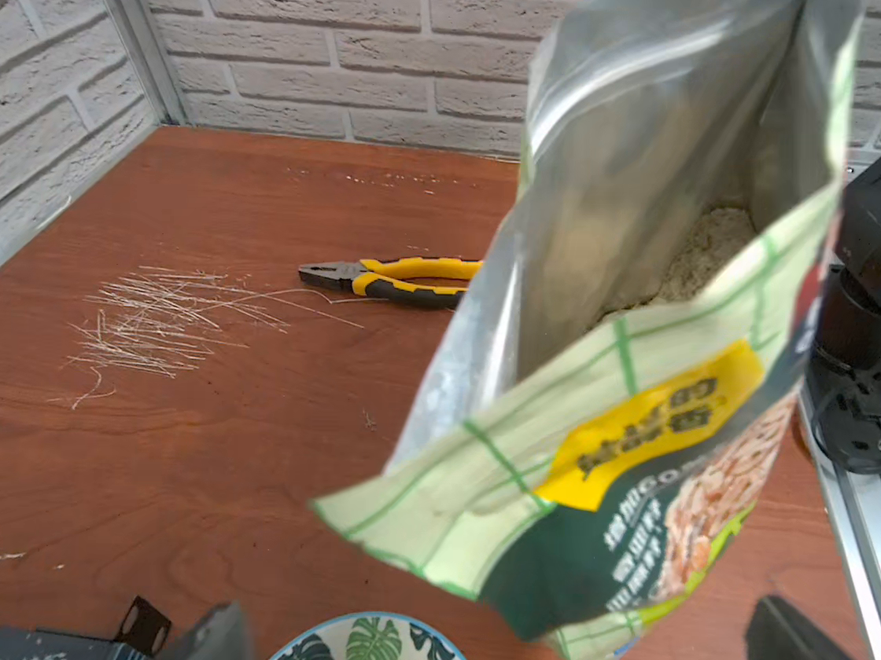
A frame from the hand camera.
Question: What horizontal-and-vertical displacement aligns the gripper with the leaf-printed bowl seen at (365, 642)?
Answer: 6.8cm left, 16.4cm down.

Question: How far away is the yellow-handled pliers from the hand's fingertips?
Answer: 39.8cm.

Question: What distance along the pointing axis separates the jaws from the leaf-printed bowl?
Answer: 10.4cm.

